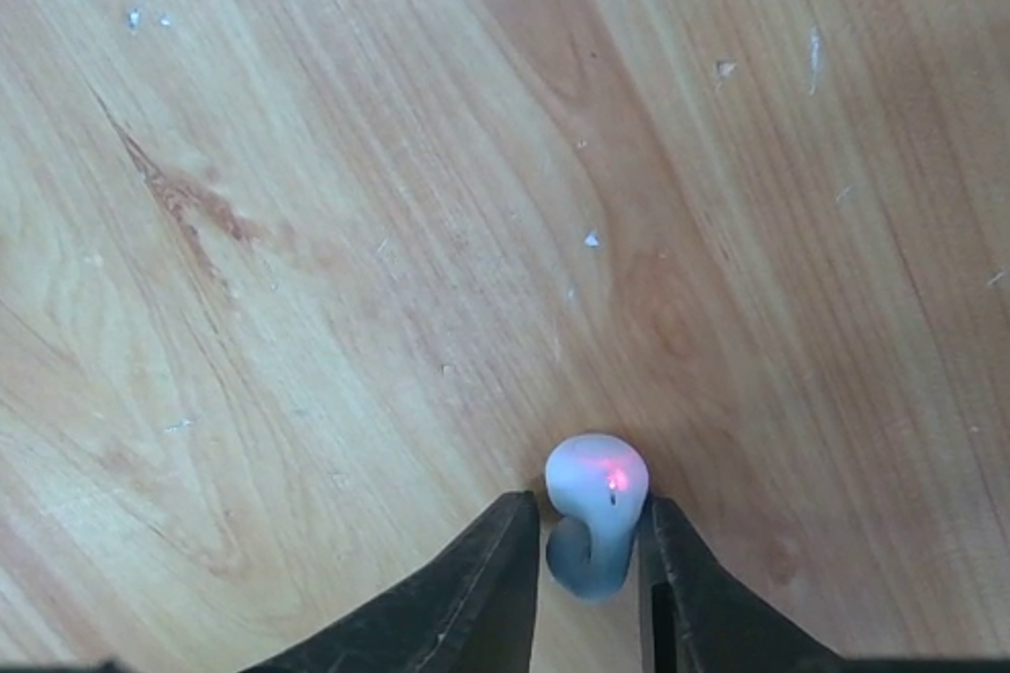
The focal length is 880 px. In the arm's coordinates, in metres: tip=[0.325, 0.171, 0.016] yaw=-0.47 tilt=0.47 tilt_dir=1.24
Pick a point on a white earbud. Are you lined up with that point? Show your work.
White earbud: at (593, 467)
Going straight down, the gripper lands at: (583, 516)
Error right in the image: about 0.002 m
Error up in the image: about 0.011 m
Image right, in the arm's axes = (cos(yaw), sin(yaw)) = (cos(-0.47), sin(-0.47)) = (0.892, -0.453)
Image up, in the arm's axes = (-sin(yaw), cos(yaw)) = (0.453, 0.892)
Move = error right * image right + error up * image up = 0.002 * (0.892, -0.453) + 0.011 * (0.453, 0.892) = (0.007, 0.009) m
Goal = tip + move = (0.325, 0.171) + (0.007, 0.009) = (0.332, 0.180) m
Distance to move = sqrt(0.007^2 + 0.009^2) = 0.011 m
Lined up (within 0.02 m)? 0.011 < 0.02, so yes
